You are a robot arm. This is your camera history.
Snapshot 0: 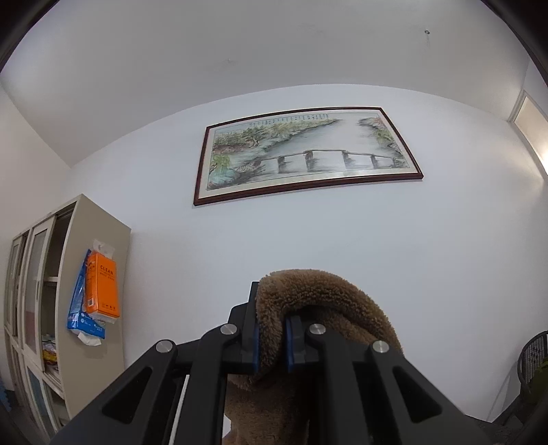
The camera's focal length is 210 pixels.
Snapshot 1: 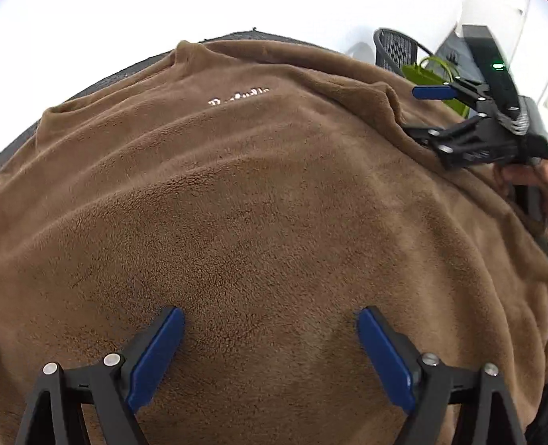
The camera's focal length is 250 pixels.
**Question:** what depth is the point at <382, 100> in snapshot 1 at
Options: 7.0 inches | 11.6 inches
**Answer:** 7.0 inches

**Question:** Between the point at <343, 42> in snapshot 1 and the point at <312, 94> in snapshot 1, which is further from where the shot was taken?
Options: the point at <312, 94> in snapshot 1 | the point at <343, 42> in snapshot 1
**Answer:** the point at <343, 42> in snapshot 1

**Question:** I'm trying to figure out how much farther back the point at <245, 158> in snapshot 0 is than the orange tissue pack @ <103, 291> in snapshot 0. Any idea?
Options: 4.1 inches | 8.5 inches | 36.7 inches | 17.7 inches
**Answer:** 17.7 inches

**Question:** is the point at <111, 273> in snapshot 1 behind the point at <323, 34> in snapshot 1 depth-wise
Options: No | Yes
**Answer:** No

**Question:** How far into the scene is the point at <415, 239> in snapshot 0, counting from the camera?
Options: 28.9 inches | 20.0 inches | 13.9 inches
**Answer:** 28.9 inches

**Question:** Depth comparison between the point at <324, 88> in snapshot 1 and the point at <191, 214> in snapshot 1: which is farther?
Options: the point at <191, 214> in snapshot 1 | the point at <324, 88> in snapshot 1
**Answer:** the point at <324, 88> in snapshot 1

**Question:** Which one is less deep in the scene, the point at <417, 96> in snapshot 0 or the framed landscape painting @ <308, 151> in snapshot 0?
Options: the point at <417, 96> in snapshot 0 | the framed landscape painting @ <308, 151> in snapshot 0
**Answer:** the framed landscape painting @ <308, 151> in snapshot 0

